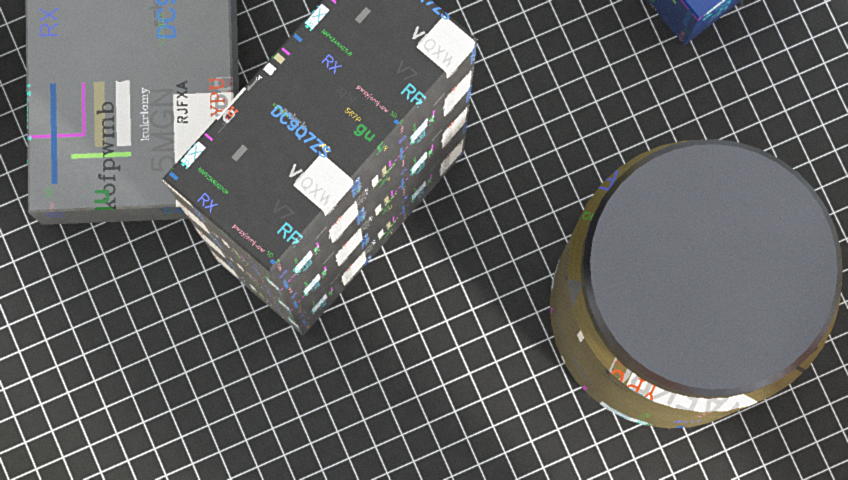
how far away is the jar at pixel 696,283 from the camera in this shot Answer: ~25.3 inches
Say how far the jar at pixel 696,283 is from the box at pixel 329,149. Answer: ~5.1 inches
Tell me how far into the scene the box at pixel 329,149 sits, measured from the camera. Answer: ~23.2 inches
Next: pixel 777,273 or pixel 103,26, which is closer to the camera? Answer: Pixel 777,273
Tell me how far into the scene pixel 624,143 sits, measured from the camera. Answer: ~30.2 inches
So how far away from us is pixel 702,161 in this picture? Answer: ~25.5 inches
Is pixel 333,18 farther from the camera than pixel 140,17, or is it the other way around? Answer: Pixel 140,17
